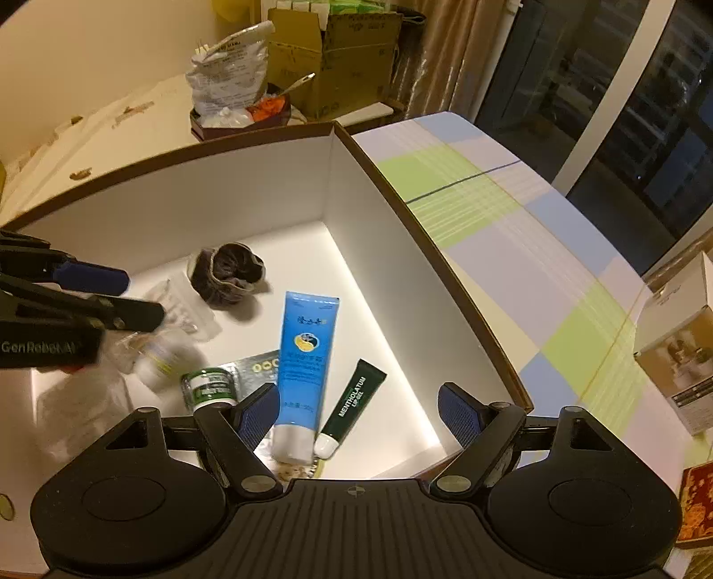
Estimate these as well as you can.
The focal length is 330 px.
Verify: width of the blue tube > 0.7 inches? Yes or no?
yes
What is the distance between the camera and the blue tube?
around 10.2 inches
